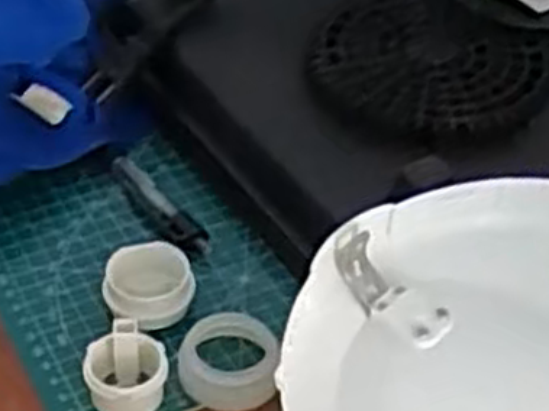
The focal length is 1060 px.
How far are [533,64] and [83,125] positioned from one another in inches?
9.03

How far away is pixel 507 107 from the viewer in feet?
1.727

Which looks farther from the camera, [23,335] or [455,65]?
[455,65]

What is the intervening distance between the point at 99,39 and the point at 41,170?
0.085m

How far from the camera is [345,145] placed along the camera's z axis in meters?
0.528

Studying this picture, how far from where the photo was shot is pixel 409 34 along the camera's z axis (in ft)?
1.850

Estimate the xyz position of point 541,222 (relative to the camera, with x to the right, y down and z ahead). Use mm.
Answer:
(111, 8, 466)

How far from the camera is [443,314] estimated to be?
17.46 inches

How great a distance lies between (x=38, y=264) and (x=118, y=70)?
120 mm

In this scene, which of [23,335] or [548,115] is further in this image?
[548,115]

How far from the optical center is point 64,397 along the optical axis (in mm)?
450

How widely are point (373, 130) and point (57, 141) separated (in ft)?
0.533

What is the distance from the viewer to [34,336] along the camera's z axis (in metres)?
0.476

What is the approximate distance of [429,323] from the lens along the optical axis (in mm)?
440

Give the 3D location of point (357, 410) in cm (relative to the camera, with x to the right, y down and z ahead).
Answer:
(3.1, 8.0, 41.3)

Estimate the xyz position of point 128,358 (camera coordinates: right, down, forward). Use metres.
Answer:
(-0.062, 0.064, 0.441)

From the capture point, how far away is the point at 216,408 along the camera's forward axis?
1.475 feet

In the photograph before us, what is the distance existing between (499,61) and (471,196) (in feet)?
0.357

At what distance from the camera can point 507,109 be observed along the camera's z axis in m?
0.525

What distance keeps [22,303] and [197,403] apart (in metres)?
0.104
